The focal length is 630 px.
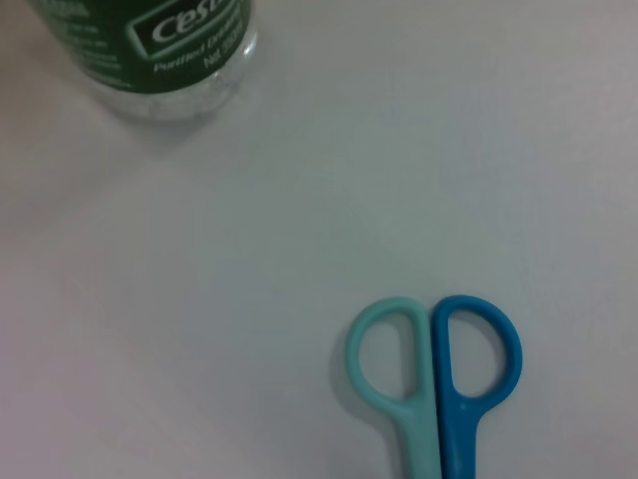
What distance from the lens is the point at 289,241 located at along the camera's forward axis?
0.203 meters

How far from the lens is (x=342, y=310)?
0.198m

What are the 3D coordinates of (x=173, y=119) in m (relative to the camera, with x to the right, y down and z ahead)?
(-0.048, -0.039, 0.206)

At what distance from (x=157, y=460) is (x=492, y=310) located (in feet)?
0.364

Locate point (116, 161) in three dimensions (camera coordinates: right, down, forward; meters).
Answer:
(-0.067, -0.026, 0.210)

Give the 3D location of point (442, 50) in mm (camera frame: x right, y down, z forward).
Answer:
(42, -65, 218)

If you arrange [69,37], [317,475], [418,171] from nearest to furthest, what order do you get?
[69,37] < [317,475] < [418,171]

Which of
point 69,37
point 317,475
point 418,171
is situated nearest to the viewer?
point 69,37

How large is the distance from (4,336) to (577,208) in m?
0.186

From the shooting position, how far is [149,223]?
20.5 cm

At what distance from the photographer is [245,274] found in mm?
201

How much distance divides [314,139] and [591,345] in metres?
0.109

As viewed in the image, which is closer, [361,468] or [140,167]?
[361,468]

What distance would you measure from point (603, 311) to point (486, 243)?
0.133 ft

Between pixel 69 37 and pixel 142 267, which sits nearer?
pixel 69 37

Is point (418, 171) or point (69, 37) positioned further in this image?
point (418, 171)

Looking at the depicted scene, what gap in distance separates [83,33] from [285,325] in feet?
0.329

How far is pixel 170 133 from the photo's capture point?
0.212 m

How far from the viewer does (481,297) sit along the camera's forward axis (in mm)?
199

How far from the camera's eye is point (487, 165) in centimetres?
20.9

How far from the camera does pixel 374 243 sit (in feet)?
0.666

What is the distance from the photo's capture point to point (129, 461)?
0.188 metres
